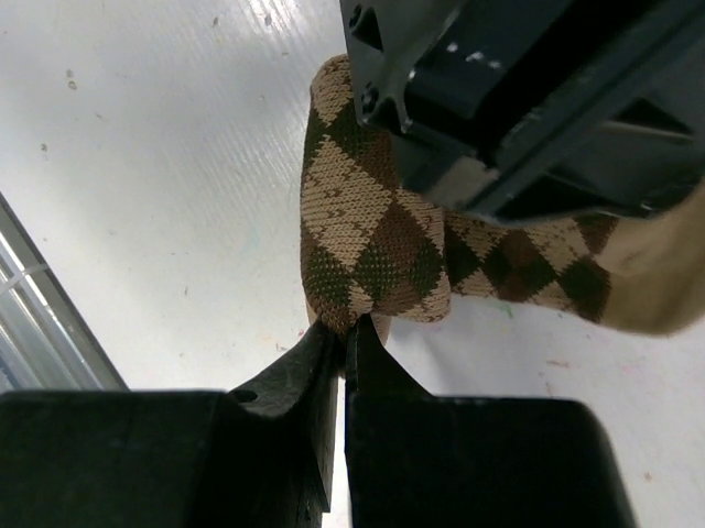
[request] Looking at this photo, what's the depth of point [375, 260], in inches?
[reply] Roughly 4.6 inches.
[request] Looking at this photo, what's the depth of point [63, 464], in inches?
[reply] Roughly 1.2 inches.
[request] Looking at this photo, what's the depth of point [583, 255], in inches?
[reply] Roughly 5.8 inches.
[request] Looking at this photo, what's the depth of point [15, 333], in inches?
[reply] Roughly 10.5 inches.
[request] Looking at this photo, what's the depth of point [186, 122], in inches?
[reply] Roughly 7.7 inches.
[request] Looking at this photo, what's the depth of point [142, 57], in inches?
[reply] Roughly 7.5 inches.
